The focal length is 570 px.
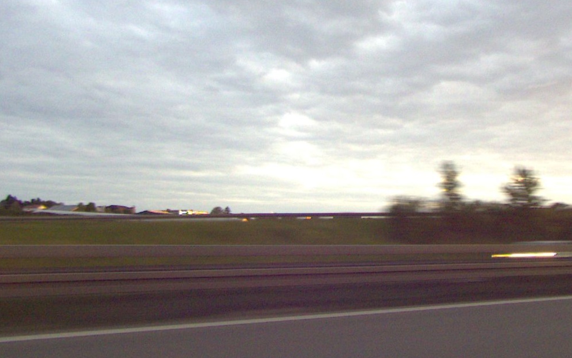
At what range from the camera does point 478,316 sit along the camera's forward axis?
957cm

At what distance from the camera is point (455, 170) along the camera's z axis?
5383 cm

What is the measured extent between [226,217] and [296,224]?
552 cm

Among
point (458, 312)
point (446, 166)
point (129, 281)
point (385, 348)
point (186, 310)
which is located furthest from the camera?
point (446, 166)

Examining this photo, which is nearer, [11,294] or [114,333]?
[114,333]

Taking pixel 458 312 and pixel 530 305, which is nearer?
pixel 458 312

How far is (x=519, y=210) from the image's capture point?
172ft

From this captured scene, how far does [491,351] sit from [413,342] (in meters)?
1.01

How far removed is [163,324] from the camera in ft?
27.9

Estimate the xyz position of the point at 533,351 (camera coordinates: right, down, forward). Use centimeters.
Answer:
(308, 205, 675)

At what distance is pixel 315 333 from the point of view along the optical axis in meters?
7.80

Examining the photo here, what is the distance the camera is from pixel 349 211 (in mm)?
52324

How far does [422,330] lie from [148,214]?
3570 cm

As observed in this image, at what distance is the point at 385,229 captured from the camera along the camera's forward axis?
4944cm

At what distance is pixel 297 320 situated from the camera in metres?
8.93

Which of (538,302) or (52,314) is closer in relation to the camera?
(52,314)

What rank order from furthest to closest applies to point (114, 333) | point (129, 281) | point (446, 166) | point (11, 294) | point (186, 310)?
point (446, 166) > point (186, 310) > point (129, 281) > point (11, 294) > point (114, 333)

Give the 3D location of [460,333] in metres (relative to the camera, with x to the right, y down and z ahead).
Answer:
(2.49, 2.11, 7.82)

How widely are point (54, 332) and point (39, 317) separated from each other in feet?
5.40

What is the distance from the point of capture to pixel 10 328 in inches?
315

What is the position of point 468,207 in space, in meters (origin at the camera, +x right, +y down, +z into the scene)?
(17.18, 2.52, 52.43)

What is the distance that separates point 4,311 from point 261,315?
13.6 ft

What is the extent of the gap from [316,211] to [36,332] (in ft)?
139
